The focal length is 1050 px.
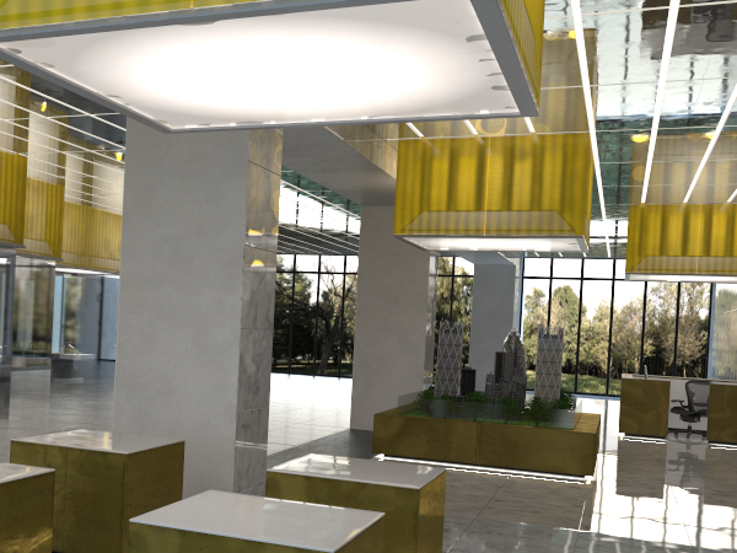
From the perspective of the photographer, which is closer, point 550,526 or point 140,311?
point 140,311

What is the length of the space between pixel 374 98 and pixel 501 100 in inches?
35.1

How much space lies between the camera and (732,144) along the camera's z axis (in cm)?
2123

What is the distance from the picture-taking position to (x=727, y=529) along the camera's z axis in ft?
52.9

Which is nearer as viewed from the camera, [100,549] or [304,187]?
[100,549]

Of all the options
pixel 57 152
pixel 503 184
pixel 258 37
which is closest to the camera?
pixel 258 37

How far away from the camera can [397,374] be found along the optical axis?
2630 cm

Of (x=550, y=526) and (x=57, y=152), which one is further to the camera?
(x=57, y=152)

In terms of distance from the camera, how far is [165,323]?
12930 mm

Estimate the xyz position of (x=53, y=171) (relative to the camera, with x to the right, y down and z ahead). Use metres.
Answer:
(-7.34, -2.63, 24.76)

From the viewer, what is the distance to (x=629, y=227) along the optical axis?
30438 mm

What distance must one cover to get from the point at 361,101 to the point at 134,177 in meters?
5.44

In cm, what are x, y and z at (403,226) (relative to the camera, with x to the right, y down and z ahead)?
(57, -90, 2046)

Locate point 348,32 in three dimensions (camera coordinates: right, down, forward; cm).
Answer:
(-13, -141, 648)

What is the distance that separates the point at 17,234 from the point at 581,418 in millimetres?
12173

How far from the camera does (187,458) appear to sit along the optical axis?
1278 cm

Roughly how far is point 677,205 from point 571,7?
18.4 metres

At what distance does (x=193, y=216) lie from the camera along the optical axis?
42.4ft

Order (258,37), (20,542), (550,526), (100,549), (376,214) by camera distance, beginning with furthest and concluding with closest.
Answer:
(376,214) > (550,526) > (100,549) > (20,542) > (258,37)

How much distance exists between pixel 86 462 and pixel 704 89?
10.6m

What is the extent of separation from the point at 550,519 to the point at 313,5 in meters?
11.0

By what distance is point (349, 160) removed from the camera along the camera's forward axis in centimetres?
1944

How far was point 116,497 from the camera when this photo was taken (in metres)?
9.68
